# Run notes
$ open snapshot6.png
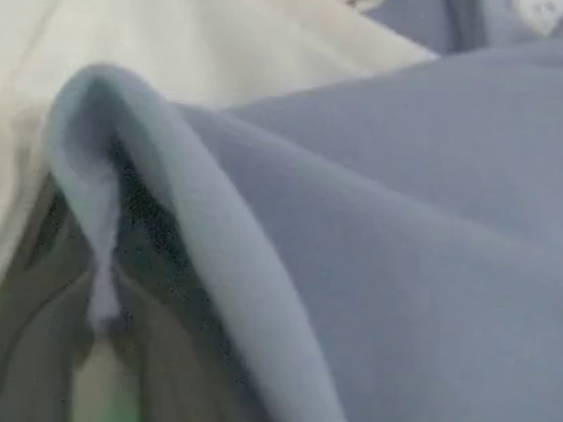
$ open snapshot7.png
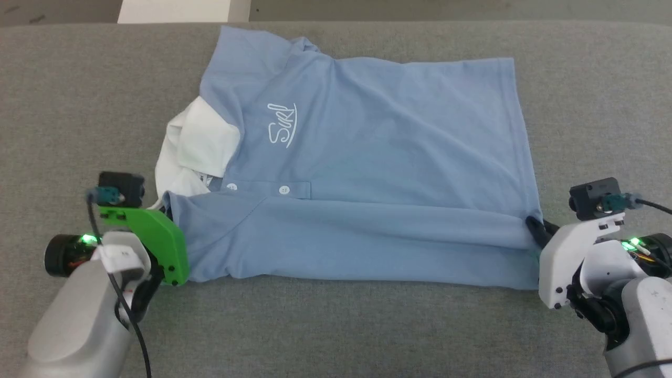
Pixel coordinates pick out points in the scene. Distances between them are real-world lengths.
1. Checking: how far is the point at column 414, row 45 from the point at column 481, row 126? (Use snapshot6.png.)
Approximately 16 mm.
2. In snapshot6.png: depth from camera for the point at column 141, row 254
I'd say 85 mm.
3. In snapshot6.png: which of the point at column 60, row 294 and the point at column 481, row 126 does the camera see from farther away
I'd go with the point at column 481, row 126.
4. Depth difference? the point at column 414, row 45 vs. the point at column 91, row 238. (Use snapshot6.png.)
It's 30 mm deeper.
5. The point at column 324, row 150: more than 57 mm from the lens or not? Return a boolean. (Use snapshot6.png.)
True
